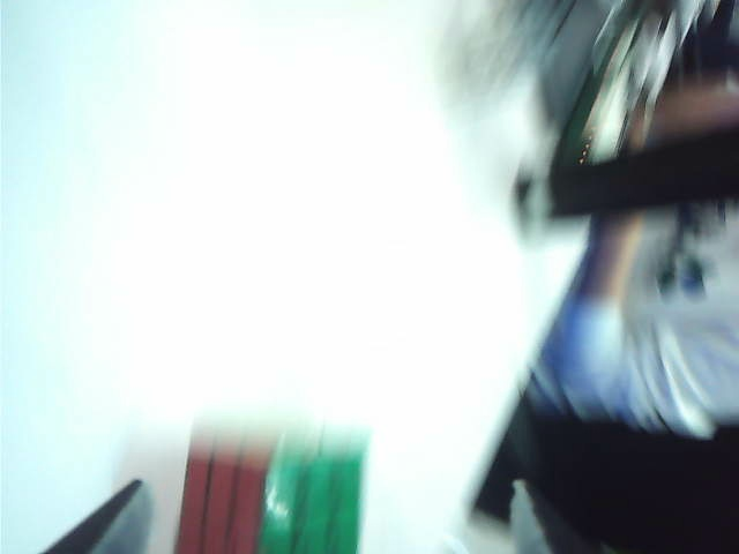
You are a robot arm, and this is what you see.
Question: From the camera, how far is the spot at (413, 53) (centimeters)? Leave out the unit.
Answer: 38

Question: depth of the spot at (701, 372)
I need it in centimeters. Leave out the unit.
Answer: 64

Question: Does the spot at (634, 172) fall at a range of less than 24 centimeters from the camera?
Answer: Nope

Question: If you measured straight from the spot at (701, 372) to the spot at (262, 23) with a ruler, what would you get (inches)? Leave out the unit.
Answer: 25

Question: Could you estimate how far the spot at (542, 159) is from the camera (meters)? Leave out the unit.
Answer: 0.60

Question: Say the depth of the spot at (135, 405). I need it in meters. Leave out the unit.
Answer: 0.22

